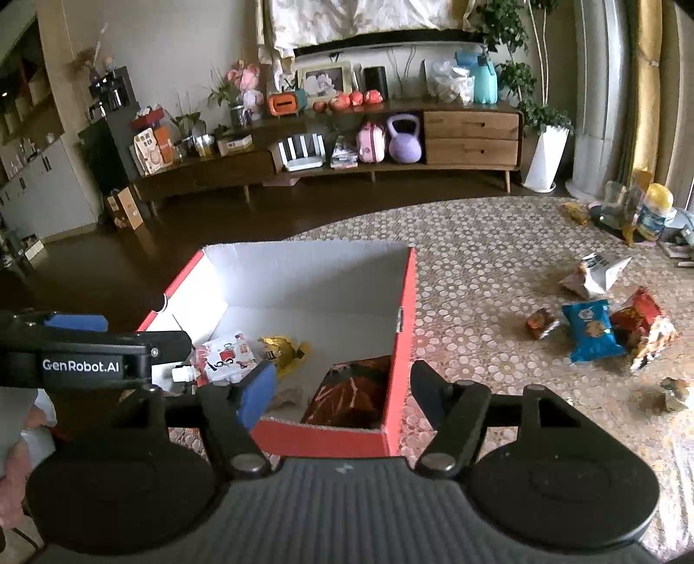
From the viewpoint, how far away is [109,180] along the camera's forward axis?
6.377 feet

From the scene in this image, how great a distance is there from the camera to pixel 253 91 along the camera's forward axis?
1665 millimetres

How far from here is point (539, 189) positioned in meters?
1.539

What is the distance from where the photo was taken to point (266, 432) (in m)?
0.230

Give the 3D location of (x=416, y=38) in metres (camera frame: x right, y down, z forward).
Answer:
(0.394, -1.346, 1.328)

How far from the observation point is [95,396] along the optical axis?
101.9 centimetres

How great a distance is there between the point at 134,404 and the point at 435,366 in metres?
0.320

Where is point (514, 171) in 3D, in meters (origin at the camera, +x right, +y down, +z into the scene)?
(1.008, -0.695, 1.632)

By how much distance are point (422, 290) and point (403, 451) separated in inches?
8.97

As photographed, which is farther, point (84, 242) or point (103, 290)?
point (84, 242)

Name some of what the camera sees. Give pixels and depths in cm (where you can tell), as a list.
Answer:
- silvery crumpled bag (594, 271): 36.9 cm
- dark reddish-brown snack bag (354, 397): 27.5 cm
- open box (404, 347)
- red-orange chip bag (644, 326)
- small dark packet (540, 323): 33.0 cm
- patterned table (499, 243): 48.9 cm

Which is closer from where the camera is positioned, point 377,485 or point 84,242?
point 377,485

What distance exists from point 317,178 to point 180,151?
3.292 feet

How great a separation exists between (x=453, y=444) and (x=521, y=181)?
1944 mm

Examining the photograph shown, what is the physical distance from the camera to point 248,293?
446mm

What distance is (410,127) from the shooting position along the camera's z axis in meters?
1.518

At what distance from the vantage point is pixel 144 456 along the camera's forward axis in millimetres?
51

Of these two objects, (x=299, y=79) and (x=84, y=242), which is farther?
(x=84, y=242)
